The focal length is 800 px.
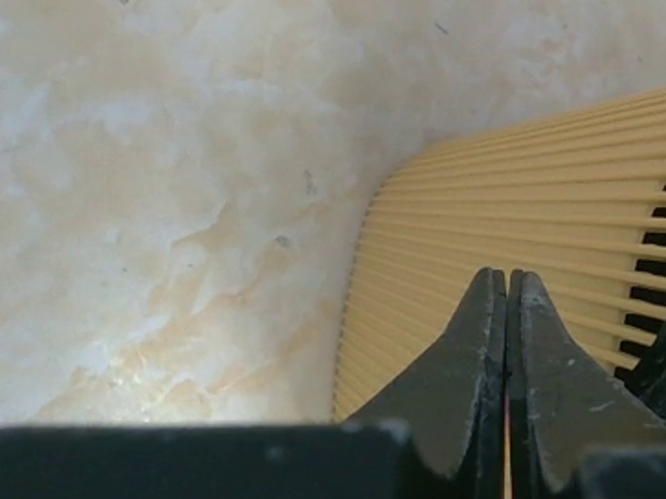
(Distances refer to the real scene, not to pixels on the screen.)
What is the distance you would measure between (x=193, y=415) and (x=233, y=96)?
126 millimetres

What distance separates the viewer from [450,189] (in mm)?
283

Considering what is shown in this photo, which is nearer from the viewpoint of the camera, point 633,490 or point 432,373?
point 633,490

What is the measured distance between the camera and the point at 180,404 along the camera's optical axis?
33.1 cm

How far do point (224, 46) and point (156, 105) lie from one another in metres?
0.04

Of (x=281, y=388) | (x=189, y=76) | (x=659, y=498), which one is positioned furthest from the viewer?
(x=281, y=388)

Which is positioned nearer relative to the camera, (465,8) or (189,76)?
(189,76)

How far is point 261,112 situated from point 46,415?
0.443 feet

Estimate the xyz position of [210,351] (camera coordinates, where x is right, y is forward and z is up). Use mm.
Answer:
(-45, 332, -39)

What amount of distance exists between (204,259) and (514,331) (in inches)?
9.04

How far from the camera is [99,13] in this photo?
308mm

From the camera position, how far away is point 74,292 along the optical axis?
31.6cm

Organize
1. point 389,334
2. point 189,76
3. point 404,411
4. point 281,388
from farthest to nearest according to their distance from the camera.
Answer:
point 281,388 > point 189,76 > point 389,334 > point 404,411

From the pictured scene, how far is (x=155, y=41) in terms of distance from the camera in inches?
12.40

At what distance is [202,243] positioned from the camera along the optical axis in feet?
1.07

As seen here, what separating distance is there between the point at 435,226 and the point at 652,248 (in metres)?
0.12

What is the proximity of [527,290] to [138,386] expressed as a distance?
0.23 metres

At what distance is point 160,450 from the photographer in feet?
0.12

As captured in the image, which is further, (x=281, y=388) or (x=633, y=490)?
(x=281, y=388)

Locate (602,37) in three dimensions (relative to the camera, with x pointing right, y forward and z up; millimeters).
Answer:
(134, 373, 106)

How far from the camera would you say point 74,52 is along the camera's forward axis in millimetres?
308

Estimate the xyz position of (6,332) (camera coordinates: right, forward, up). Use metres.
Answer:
(-0.111, 0.311, -0.028)

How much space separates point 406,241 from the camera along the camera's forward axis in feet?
0.98
